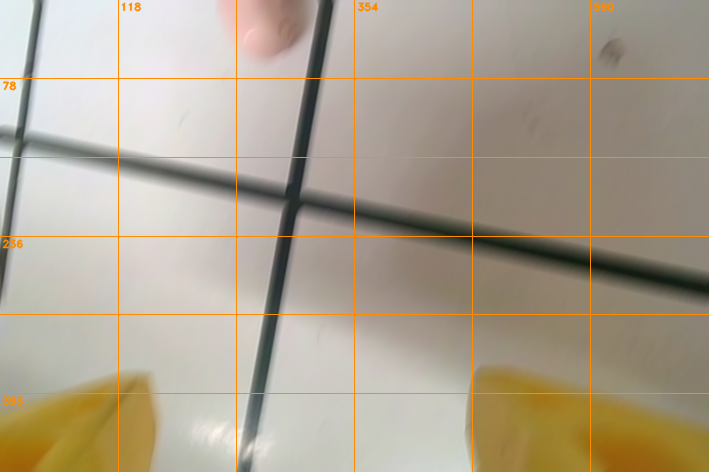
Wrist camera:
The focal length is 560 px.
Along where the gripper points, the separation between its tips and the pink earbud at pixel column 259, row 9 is 7 centimeters.
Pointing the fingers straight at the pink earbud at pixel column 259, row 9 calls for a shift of 1 centimeter to the left and 5 centimeters up.
